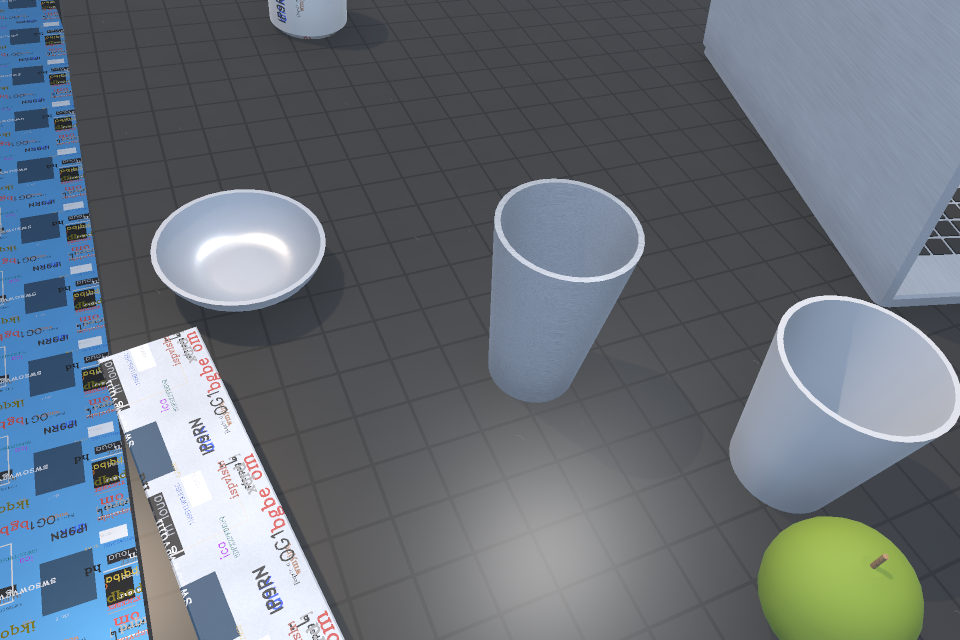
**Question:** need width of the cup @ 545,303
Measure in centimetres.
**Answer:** Somewhere near 6.3cm.

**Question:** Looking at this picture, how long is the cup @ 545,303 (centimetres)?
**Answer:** Maybe 12.1cm.

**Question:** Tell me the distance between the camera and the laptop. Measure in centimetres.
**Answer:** The depth is 48.6cm.

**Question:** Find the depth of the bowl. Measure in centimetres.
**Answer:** 46.2cm, roughly.

